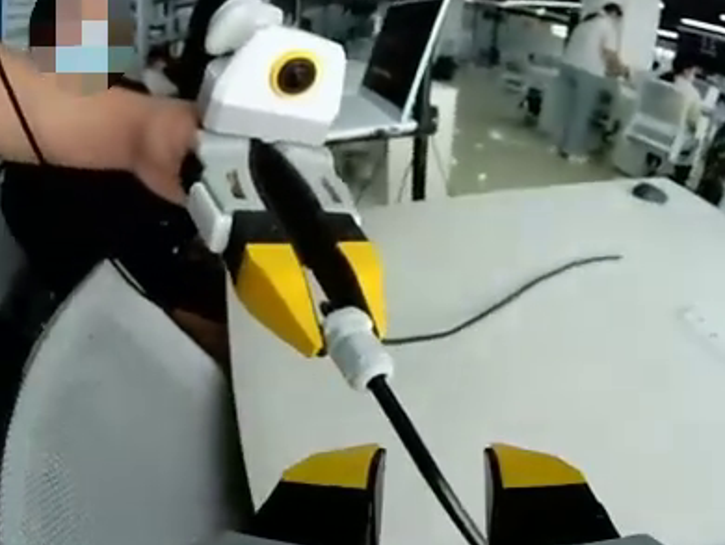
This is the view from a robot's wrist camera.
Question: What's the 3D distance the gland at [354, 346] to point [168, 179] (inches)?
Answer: 7.0 in

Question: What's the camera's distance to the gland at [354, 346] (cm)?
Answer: 13.8 cm

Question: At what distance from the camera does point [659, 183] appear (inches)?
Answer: 34.8 in

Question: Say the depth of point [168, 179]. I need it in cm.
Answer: 23.1 cm

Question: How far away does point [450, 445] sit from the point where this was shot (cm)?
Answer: 32.2 cm

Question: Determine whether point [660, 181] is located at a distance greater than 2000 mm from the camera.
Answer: no

